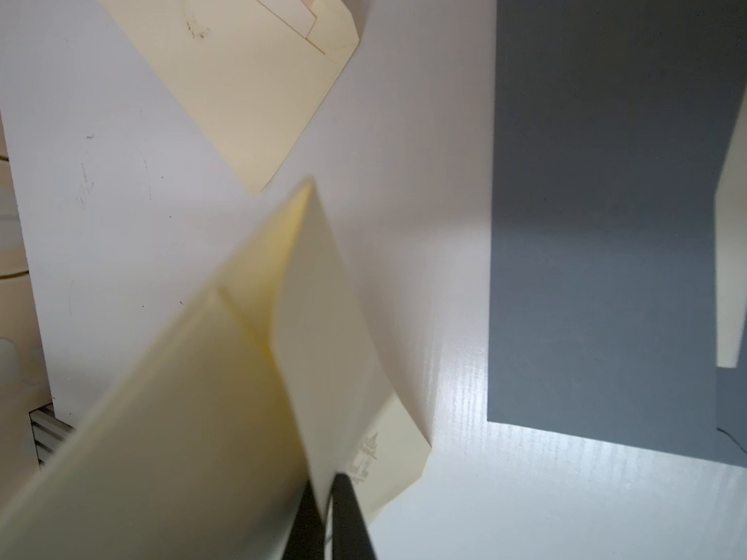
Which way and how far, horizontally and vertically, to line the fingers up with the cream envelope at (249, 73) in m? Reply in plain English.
0.052 meters left and 0.112 meters up to line up with the cream envelope at (249, 73).
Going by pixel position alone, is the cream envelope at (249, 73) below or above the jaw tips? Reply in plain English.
The cream envelope at (249, 73) appears above the jaw tips in the frame.
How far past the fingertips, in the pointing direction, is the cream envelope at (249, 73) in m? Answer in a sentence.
It's 0.205 meters.
